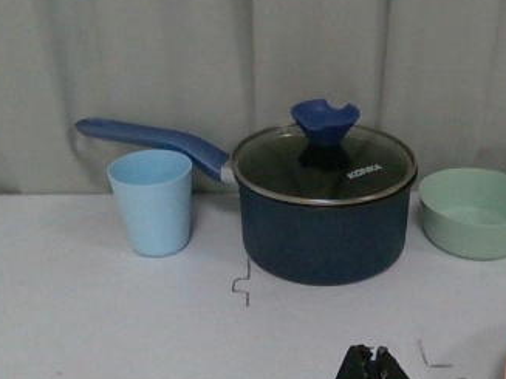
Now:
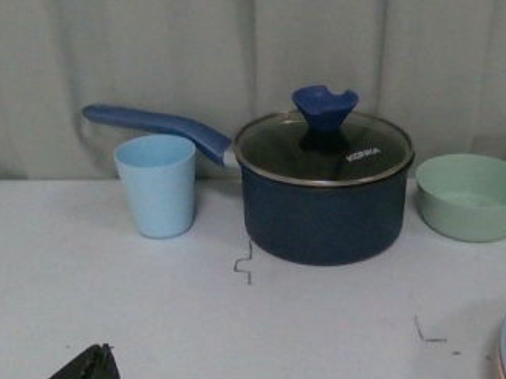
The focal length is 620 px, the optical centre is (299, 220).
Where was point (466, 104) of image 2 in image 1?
[470, 117]
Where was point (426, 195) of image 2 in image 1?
[429, 211]
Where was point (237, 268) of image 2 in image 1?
[235, 288]
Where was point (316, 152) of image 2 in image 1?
[316, 168]
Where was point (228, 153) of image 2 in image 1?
[225, 169]
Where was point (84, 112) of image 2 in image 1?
[78, 126]
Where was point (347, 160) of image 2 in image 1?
[348, 177]
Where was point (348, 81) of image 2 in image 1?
[349, 93]
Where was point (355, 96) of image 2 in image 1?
[356, 111]
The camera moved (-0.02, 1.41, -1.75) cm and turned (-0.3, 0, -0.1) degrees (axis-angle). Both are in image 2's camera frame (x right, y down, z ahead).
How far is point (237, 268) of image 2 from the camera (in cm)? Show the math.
Match in image 1: (235, 288)
Lens distortion: small
Corrected for the turn = (235, 288) rotated by (0.3, 0, 0.1) degrees = (235, 285)
Parallax in y = 285 - 268 = 17 px
Pixels from centre = 285 - 220 = 65 px
Depth = (focal length * move down - pixels from centre * move ahead) / parallax = (620 * 1.41 - 65 * (-1.75)) / 17 = (874.2 - (-113.75)) / 17 = 987.95 / 17 = 58.1 cm
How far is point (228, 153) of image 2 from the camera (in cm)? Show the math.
Match in image 1: (225, 169)
Lens distortion: small
Corrected for the turn = (225, 169) rotated by (0.3, 0, 0.1) degrees = (225, 166)
Parallax in y = 166 - 153 = 13 px
Pixels from centre = 166 - 220 = -54 px
Depth = (focal length * move down - pixels from centre * move ahead) / parallax = (620 * 1.41 - (-54) * (-1.75)) / 13 = (874.2 - 94.5) / 13 = 779.7 / 13 = 60.0 cm
